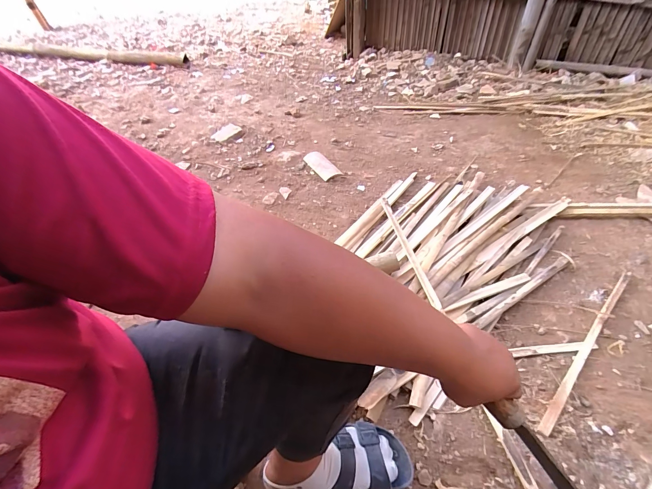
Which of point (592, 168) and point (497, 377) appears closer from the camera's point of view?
point (497, 377)

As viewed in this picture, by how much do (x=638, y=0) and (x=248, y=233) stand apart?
2.304m

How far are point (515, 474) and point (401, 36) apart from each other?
87.44 inches

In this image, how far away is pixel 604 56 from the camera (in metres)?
1.661

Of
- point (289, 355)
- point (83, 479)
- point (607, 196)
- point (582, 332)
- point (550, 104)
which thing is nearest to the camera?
point (83, 479)

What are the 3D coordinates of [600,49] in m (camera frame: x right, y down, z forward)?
(1.443, -1.024, 1.650)

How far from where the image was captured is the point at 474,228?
0.943 meters

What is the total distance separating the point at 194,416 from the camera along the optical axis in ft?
1.021

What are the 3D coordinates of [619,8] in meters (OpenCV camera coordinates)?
(1.425, -1.148, 1.525)

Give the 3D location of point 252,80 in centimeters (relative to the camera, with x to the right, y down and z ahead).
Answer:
(-47.2, -105.3, 201.2)

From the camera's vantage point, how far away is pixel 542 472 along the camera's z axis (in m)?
0.588

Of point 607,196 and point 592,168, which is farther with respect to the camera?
point 592,168

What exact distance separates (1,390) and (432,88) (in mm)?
1987

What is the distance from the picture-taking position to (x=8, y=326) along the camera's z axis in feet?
0.584

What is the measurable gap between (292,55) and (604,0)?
1.763 meters

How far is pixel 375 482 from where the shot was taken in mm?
550

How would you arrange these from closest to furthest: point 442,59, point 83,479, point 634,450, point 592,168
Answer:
point 83,479 < point 634,450 < point 592,168 < point 442,59

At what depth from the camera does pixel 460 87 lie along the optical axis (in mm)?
1725

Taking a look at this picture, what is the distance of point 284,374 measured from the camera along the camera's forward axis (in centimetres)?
32.1

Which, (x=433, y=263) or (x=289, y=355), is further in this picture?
(x=433, y=263)

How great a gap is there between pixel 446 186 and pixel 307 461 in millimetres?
916

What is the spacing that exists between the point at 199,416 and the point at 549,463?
1.277 feet

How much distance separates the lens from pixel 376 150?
4.532 feet
